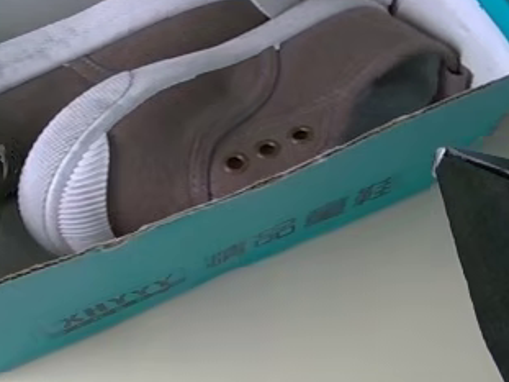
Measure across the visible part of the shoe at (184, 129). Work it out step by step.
Actual size ≈ 15.1 cm
Edge pixels: (18, 195), (425, 36)
Size in pixels = √((425 − 18)² + (195 − 36)²) = 437 px
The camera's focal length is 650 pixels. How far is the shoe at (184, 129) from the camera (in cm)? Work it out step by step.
Distance from the camera = focal length × actual size ÷ size in pixels = 650 × 15.1 ÷ 437 = 22.5 cm
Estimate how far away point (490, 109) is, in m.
0.199
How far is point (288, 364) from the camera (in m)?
0.231
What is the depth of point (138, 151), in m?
0.219
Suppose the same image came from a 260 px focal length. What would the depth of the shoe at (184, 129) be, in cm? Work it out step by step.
Distance from the camera = focal length × actual size ÷ size in pixels = 260 × 15.1 ÷ 437 = 9.0 cm
